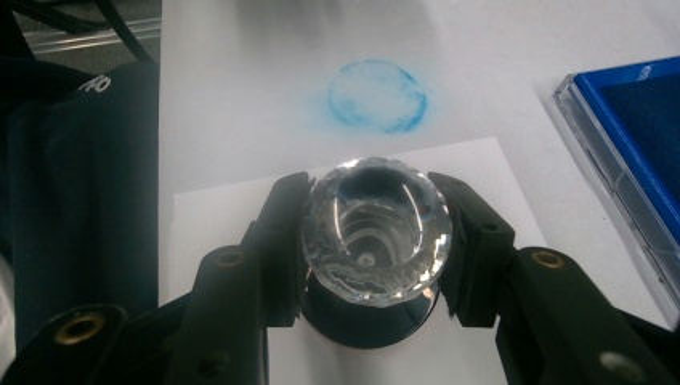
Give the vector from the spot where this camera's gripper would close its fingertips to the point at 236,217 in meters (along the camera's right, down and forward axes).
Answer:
(-0.052, 0.004, 0.033)

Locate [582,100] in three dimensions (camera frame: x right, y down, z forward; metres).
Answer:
(0.110, -0.042, 0.156)

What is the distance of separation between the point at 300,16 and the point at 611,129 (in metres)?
0.16

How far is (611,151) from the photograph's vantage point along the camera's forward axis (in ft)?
0.48

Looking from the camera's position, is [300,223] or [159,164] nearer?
[300,223]

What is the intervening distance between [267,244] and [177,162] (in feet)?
0.34

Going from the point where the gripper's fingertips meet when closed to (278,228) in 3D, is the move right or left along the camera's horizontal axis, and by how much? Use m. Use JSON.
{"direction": "left", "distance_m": 0.022}

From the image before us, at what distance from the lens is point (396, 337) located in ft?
0.30

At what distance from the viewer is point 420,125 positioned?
16.5 cm

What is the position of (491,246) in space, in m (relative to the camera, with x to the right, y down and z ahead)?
(0.033, 0.012, 0.075)

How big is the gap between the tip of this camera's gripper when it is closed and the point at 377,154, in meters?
0.05

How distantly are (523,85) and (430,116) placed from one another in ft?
0.17

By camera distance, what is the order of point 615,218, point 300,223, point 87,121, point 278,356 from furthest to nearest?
point 87,121 → point 615,218 → point 278,356 → point 300,223

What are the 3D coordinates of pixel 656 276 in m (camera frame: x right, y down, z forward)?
(0.124, 0.033, 0.135)

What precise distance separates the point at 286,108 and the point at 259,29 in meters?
0.06

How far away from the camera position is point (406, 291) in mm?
78

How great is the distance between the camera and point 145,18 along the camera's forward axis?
1.11 meters

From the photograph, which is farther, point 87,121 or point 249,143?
point 87,121

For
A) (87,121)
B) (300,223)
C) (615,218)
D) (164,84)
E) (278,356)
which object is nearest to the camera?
(300,223)

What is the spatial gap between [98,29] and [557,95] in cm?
139.1

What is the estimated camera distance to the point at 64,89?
234mm

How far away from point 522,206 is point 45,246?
0.700ft

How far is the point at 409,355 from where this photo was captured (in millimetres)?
124

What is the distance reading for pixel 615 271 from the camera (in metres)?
0.14

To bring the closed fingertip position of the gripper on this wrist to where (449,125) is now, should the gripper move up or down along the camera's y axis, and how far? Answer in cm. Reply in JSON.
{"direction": "up", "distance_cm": 3.8}

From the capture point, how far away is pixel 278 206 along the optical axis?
0.288 feet

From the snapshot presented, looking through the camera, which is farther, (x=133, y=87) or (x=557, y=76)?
(x=133, y=87)
